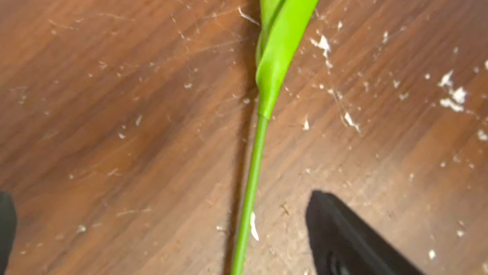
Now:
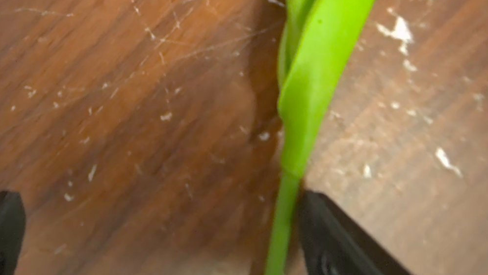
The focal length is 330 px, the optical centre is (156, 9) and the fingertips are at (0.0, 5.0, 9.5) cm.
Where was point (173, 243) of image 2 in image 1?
[189, 169]
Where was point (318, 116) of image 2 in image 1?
[278, 84]
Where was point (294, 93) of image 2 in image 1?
[264, 70]
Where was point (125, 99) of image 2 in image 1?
[163, 73]
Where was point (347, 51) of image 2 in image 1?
[293, 51]
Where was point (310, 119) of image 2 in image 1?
[274, 85]
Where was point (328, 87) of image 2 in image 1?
[283, 68]
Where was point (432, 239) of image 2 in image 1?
[344, 168]
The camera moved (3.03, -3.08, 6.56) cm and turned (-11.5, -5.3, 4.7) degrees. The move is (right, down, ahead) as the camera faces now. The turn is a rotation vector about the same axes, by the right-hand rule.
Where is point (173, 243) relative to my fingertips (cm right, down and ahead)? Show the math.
In image 1: (189, 169)
Lens distortion: small
With the camera's turn undone = (189, 169) rotated by (11.5, 5.3, -4.7) degrees = (227, 91)
Disparity in y = 91 − 243 = -152 px
Pixels from centre = 91 − 9 = 82 px
Depth = (focal length × move down − pixels from centre × move ahead) / disparity = (330 × (-3.08) − 82 × 6.56) / (-152) = (-1016.4 − 537.92) / (-152) = -1554.32 / (-152) = 10.2 cm
Right of the camera ≈ 0.5 cm
Down from the camera ≈ 6.7 cm
Offset = (right, down, depth) − fingertips = (0.5, 6.7, 10.2) − (0.0, 5.0, 9.5) = (0.5, 1.7, 0.7) cm
Between the fingers? no
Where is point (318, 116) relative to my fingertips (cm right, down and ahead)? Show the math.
In image 1: (278, 84)
Lens distortion: small
With the camera's turn undone = (278, 84) rotated by (11.5, 5.3, -4.7) degrees = (314, 7)
Disparity in y = 7 − 116 = -109 px
Pixels from centre = 7 − 9 = -2 px
Depth = (focal length × move down − pixels from centre × move ahead) / disparity = (330 × (-3.08) − (-2) × 6.56) / (-109) = (-1016.4 − (-13.12)) / (-109) = -1003.28 / (-109) = 9.2 cm
Right of the camera ≈ 4.5 cm
Down from the camera ≈ 2.8 cm
Offset = (right, down, depth) − fingertips = (4.5, 2.8, 9.2) − (0.0, 5.0, 9.5) = (4.5, -2.2, -0.3) cm
Between the fingers? no
